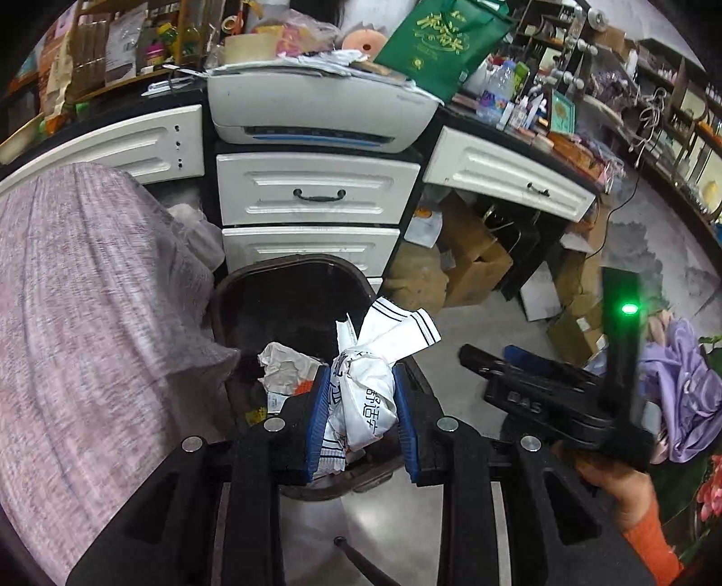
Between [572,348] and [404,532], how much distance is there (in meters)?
1.100

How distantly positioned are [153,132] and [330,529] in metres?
0.990

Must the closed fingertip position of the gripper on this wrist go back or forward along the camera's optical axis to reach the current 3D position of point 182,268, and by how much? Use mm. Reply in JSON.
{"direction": "forward", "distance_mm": 60}

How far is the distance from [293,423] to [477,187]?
0.720 meters

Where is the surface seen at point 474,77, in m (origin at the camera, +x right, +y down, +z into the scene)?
(0.330, -0.656, 0.558)

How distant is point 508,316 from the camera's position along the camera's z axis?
1.201 metres

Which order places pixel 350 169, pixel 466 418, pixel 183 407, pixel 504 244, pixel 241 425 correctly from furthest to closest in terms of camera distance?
1. pixel 504 244
2. pixel 466 418
3. pixel 350 169
4. pixel 241 425
5. pixel 183 407

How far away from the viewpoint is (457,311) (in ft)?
3.738

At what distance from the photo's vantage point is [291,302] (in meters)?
0.433

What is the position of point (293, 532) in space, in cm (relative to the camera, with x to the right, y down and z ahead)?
(-18.0, 60.9, 52.8)

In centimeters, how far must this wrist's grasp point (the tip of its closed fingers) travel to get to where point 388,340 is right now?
2.1

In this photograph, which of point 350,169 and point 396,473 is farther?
point 396,473

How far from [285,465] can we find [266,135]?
514mm

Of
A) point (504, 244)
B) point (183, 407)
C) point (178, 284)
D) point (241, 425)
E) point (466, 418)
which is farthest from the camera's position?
point (504, 244)

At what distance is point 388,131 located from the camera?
442mm

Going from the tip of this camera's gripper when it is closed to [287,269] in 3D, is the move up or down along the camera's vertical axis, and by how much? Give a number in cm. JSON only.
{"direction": "up", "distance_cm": 8.0}

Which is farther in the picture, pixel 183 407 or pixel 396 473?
pixel 396 473

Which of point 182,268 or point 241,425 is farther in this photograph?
point 241,425

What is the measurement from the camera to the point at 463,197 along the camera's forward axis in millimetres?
1129

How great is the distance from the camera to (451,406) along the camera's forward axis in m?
0.866

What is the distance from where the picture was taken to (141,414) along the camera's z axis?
8.1cm

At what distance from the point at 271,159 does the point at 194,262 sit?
0.336 metres

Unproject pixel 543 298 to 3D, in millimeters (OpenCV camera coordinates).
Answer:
(976, -19, 1267)

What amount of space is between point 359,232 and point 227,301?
400mm

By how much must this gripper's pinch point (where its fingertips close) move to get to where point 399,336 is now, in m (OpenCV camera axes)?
(0.019, -0.018, 0.008)

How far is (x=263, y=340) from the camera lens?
0.472 metres

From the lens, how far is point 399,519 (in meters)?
0.604
